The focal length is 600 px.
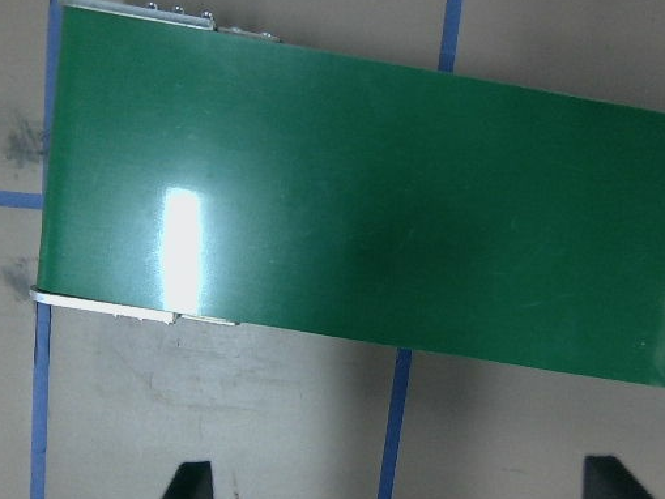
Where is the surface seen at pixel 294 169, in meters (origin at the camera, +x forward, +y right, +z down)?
(0.329, -0.021, -0.044)

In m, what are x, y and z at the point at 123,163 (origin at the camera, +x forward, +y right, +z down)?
(0.328, -0.112, -0.046)

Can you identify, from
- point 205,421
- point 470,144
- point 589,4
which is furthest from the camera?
point 205,421

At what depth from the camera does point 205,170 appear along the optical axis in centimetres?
32.9

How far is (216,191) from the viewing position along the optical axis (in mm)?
330

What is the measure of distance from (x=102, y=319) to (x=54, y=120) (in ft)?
0.469

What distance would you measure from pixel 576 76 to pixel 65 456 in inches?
16.83

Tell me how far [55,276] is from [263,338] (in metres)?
0.137

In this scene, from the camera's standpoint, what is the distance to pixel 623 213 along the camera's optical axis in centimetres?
33.2

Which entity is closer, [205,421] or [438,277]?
[438,277]

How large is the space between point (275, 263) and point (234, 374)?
0.116 meters

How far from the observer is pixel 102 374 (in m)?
0.414

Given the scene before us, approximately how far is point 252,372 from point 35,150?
0.661 ft

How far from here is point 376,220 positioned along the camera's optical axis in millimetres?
333

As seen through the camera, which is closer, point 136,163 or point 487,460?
point 136,163

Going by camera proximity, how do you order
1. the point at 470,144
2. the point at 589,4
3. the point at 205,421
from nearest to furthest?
1. the point at 470,144
2. the point at 589,4
3. the point at 205,421

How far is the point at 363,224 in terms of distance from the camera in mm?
333

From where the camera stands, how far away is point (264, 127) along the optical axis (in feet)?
1.068

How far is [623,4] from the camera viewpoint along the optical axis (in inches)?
14.83

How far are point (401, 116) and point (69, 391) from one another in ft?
0.947

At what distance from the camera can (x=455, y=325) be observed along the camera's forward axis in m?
0.340

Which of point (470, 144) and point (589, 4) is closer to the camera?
point (470, 144)

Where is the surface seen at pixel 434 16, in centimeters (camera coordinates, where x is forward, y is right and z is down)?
(37.8, 6.4, -14.6)
